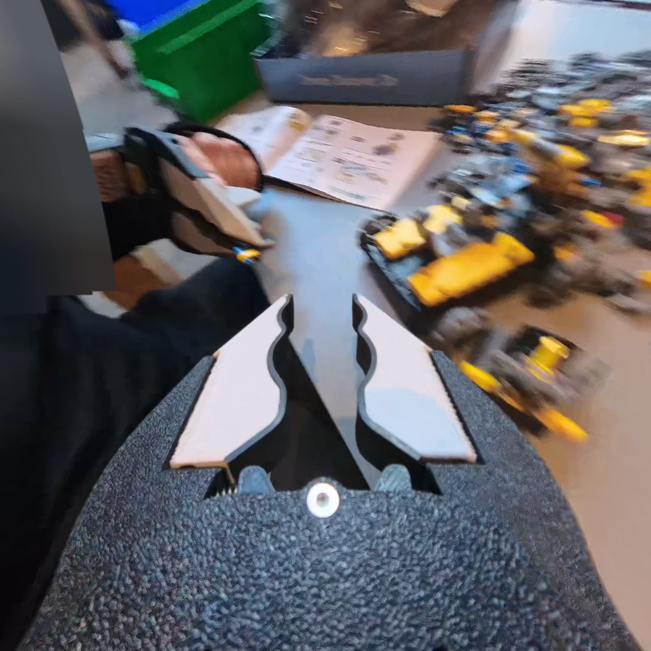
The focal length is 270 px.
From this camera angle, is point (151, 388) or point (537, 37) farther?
point (537, 37)

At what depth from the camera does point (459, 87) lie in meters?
0.317

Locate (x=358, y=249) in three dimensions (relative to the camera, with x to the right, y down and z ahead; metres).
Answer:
(0.031, -0.072, 0.260)

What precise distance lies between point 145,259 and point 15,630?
1.009m

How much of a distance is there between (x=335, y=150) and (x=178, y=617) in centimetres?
39.2

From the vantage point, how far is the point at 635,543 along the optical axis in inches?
5.08

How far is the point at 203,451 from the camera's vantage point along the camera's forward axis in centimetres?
6.4

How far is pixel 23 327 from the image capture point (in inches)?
8.13

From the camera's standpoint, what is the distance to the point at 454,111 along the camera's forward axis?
323 mm

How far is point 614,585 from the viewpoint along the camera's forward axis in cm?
12.4

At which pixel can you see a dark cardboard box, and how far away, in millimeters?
[359, 77], 361 millimeters

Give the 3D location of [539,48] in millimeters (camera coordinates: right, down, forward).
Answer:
(278, -359, 354)

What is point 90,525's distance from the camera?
0.051 meters

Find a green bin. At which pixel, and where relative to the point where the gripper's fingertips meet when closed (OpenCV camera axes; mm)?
(200,60), offset (-194, -399, 273)

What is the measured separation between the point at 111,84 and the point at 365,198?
4.854 meters

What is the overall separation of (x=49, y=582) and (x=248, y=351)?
0.210 metres

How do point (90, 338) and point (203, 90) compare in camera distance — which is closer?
point (90, 338)

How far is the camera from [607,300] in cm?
18.5

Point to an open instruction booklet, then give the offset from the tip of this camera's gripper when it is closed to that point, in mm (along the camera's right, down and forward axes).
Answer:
(352,158), offset (32, -184, 171)

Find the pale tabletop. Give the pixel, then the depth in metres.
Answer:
[317, 246], 0.275 metres
